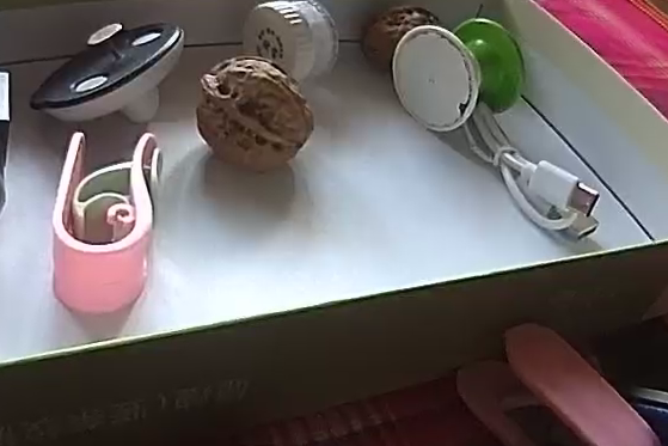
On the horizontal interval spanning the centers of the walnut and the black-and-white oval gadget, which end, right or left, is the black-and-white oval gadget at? Left
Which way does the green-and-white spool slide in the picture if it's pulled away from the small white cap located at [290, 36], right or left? Right
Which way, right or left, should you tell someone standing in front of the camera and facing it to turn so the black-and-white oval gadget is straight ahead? Right
